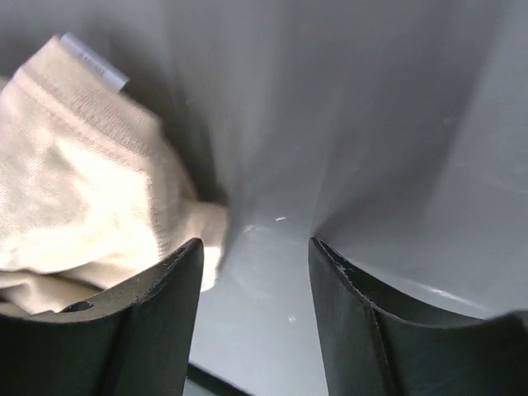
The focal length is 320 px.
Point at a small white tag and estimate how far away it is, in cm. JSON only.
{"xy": [114, 78], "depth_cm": 12.5}
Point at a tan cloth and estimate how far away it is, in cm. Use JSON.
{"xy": [97, 204], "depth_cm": 13.6}
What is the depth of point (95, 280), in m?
0.173
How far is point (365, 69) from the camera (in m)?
0.101
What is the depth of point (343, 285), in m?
0.092
